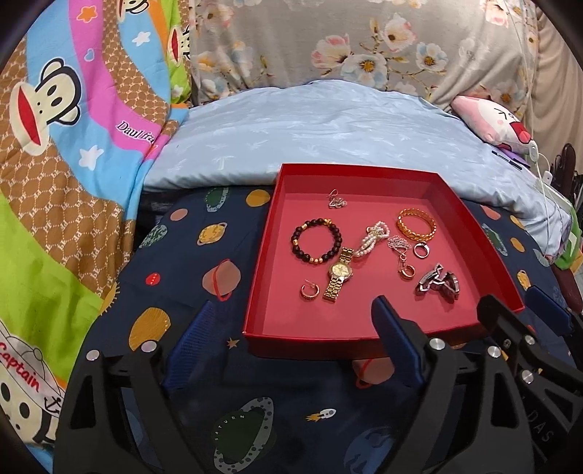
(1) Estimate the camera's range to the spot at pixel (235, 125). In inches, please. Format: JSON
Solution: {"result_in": 19.2}
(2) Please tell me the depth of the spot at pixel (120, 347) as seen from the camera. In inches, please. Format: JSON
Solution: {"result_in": 6.0}
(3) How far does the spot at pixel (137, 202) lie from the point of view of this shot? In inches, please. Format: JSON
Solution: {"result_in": 12.2}
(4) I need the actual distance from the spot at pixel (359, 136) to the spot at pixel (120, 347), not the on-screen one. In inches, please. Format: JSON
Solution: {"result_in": 20.6}
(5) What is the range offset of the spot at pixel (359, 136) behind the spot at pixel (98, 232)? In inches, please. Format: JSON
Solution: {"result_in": 6.7}
